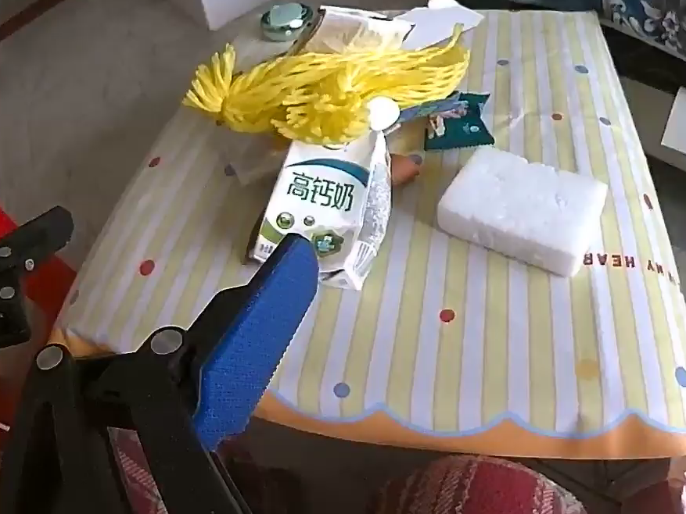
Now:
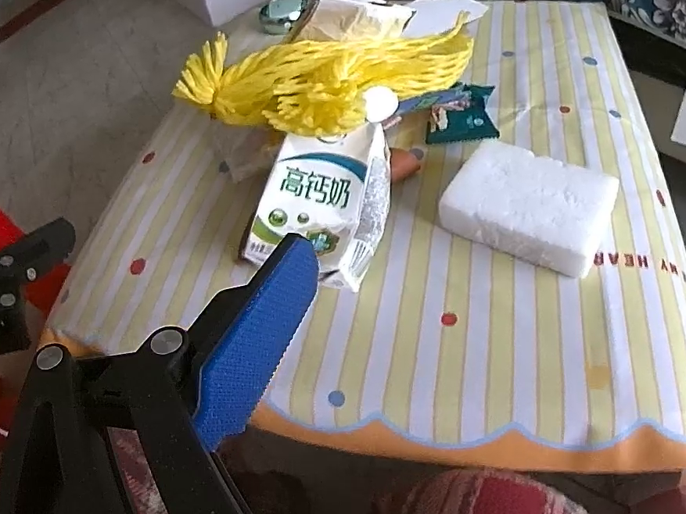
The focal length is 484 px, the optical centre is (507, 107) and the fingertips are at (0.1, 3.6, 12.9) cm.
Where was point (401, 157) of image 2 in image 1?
[401, 162]
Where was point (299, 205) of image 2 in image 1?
[305, 208]
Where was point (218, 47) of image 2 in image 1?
[226, 58]
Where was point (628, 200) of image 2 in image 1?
[616, 204]
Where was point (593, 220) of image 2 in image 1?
[583, 223]
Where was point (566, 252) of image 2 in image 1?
[557, 253]
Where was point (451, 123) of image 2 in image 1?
[448, 130]
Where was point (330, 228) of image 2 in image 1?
[335, 230]
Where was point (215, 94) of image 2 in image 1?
[224, 103]
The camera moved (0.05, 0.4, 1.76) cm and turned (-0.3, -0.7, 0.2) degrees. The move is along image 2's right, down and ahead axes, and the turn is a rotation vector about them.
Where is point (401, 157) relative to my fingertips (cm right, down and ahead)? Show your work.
Same point in image 1: (401, 162)
Lens distortion: small
Without the rotation = (401, 162) rotated by (0.3, 0.7, -0.2) degrees = (407, 160)
Disparity in x = 407 - 401 = 6 px, too small to triangulate
Depth by eye ≈ 33.1 cm
Right of the camera ≈ -7.4 cm
Down from the camera ≈ 3.5 cm
From the fingertips = (right, down, depth) - fingertips = (-7.4, 3.5, 33.1) - (0.1, 3.6, 12.9) = (-7.5, -0.1, 20.2) cm
Between the fingers? no
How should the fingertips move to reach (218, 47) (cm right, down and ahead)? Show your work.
Same point in image 1: (226, 58)
Lens distortion: too large to triangulate
Depth by eye ≈ 26.5 cm
Right of the camera ≈ -18.3 cm
Down from the camera ≈ -3.8 cm
From the fingertips = (right, down, depth) - fingertips = (-18.3, -3.8, 26.5) - (0.1, 3.6, 12.9) = (-18.4, -7.4, 13.6) cm
Between the fingers? no
